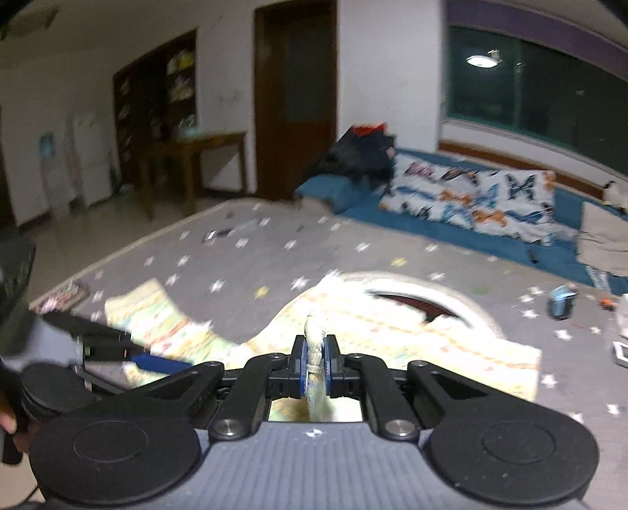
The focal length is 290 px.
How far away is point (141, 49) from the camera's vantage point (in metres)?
2.628

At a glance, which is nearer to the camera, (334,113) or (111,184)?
(334,113)

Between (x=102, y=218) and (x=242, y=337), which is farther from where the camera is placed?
(x=102, y=218)

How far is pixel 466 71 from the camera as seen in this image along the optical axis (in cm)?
193.9

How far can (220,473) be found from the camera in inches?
1.65

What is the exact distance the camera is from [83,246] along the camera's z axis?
7.105ft

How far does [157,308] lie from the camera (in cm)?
37.2

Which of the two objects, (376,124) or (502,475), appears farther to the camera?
(376,124)

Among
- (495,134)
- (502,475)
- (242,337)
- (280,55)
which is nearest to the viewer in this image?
(502,475)

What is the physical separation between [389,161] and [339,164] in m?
0.440

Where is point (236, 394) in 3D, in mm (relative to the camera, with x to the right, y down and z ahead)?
(-21, 33, 70)

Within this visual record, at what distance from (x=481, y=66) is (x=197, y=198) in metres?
3.332

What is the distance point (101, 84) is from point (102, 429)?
514.8 centimetres

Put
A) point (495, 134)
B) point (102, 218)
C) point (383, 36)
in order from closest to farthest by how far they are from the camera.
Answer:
point (383, 36)
point (495, 134)
point (102, 218)

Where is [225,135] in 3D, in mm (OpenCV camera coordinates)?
(-820, -1232, 2376)

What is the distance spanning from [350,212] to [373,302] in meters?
1.282

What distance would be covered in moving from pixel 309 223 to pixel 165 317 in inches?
15.87

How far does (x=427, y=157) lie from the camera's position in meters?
1.804

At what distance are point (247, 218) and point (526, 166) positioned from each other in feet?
7.425

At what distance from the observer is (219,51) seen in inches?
89.73

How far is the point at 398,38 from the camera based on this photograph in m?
1.573

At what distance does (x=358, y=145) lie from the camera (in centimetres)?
177.2

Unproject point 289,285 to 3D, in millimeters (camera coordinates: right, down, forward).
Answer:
(-39, 22, 446)
